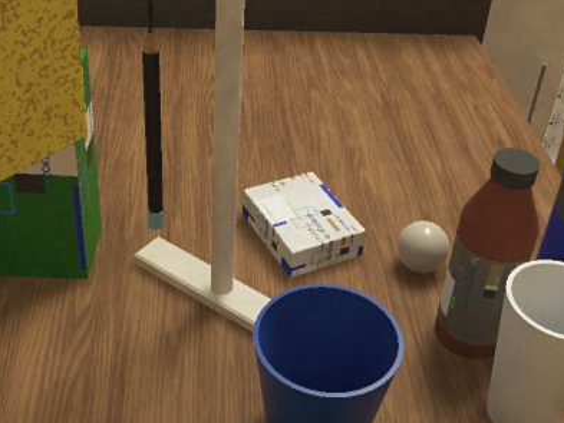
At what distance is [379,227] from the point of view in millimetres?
732

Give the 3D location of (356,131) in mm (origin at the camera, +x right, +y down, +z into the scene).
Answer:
(79, -84, 855)

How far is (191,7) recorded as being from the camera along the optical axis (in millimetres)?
1001

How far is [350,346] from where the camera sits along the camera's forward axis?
55.2 cm

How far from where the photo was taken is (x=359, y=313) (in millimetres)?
537

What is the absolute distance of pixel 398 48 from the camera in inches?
39.88

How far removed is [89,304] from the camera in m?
0.636

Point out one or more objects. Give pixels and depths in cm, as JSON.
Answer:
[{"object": "pencil", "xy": [152, 131], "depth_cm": 48.0}, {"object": "sponge", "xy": [7, 76], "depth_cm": 37.3}, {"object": "ball", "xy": [422, 247], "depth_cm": 66.0}, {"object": "cup", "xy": [541, 356], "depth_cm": 50.1}]

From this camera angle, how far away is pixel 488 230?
0.548 m

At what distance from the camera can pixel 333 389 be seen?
1.884ft
